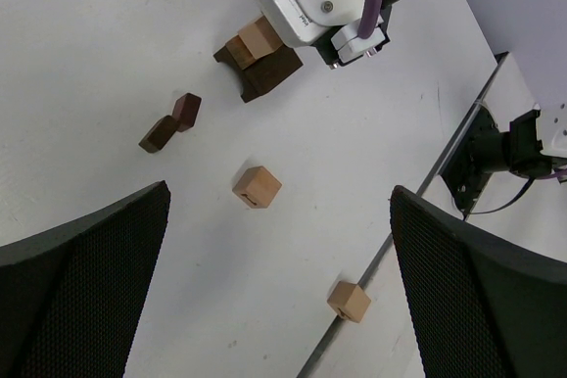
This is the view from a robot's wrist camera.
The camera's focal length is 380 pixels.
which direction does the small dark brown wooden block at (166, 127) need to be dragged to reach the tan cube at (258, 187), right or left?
Right.
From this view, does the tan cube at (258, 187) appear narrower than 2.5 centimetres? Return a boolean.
False
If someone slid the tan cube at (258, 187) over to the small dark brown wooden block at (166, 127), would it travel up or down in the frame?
Up.
